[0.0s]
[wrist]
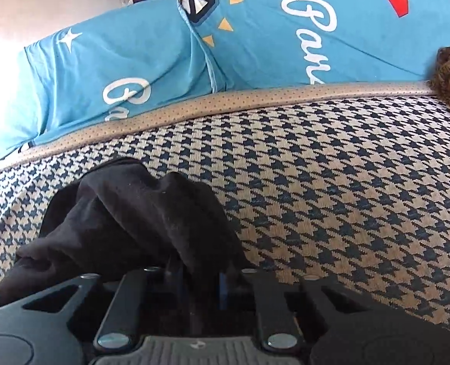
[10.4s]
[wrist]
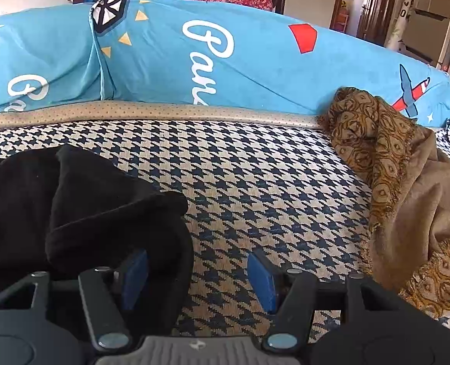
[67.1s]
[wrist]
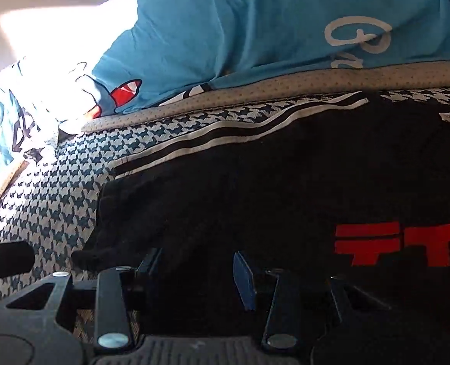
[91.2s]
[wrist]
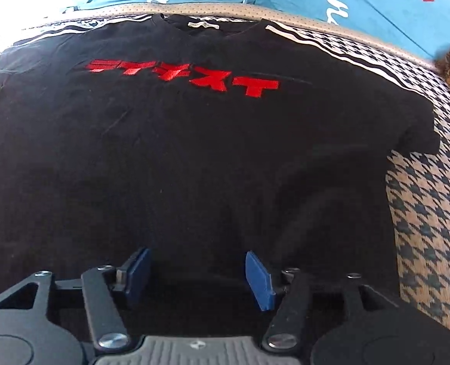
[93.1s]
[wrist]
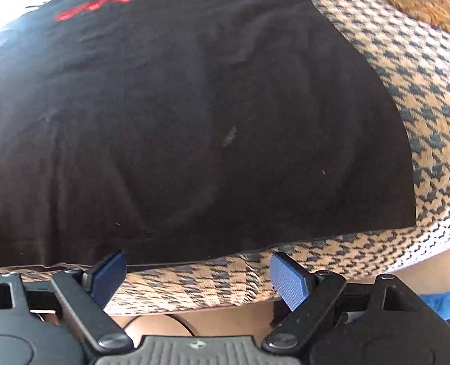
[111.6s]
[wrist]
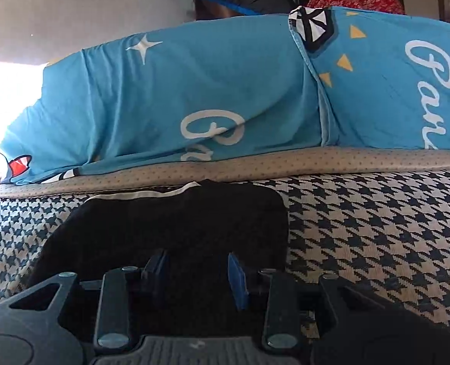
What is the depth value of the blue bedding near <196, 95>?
31.8 cm.
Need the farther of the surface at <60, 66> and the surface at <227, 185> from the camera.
The surface at <60, 66>.
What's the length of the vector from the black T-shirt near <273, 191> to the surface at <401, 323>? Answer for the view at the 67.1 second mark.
14.2 cm.
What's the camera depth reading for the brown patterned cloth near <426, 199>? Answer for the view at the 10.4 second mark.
31.9 cm.
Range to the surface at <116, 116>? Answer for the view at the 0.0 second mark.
39.2 cm.
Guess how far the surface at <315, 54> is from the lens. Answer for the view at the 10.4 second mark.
45.2 cm.
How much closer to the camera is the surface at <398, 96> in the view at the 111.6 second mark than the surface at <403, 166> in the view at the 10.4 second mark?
5.4 cm.
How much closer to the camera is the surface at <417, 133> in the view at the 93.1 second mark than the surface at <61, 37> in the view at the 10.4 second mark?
17.0 cm.
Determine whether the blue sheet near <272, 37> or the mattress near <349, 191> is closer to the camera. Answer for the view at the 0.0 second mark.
The mattress.
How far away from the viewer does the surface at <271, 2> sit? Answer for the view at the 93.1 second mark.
25.8 cm.
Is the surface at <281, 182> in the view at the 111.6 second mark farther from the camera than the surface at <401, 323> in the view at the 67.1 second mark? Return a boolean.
True
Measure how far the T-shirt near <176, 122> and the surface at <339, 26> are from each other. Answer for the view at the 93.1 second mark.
19.3 cm.
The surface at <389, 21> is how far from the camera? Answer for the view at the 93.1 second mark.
24.2 cm.
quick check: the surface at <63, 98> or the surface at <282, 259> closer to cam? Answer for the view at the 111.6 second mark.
The surface at <282, 259>.
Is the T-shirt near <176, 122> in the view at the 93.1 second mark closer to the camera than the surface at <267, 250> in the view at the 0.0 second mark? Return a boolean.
True
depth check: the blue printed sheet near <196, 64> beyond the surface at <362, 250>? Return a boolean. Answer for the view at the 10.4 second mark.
True
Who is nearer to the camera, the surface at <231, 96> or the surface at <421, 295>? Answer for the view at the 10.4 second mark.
The surface at <421, 295>.
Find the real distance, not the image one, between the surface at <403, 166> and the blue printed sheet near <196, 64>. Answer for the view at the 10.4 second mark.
33.3 cm.
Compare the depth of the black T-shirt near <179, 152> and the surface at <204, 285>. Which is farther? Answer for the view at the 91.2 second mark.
The black T-shirt near <179, 152>.
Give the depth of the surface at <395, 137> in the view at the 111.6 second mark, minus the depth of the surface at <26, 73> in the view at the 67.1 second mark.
-12.7 cm.
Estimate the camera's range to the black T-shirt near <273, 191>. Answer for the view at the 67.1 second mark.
19.5 cm.
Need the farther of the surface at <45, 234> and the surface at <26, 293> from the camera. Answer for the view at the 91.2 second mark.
The surface at <45, 234>.
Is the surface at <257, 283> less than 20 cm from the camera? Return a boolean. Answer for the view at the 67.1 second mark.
True
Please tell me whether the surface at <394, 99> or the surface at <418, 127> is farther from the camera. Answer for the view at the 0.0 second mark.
The surface at <394, 99>.
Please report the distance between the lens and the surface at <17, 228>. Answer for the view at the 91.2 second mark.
16.4 cm.
